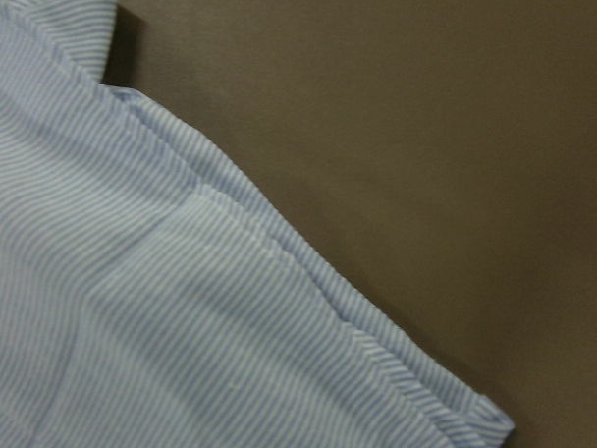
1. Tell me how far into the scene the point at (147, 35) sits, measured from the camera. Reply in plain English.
Roughly 177mm from the viewpoint.
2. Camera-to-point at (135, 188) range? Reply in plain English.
That's 156mm.
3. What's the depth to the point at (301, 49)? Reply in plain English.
Roughly 168mm.
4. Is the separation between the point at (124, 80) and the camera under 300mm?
yes
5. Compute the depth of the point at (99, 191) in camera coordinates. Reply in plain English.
The camera is 155mm from the point at (99, 191).
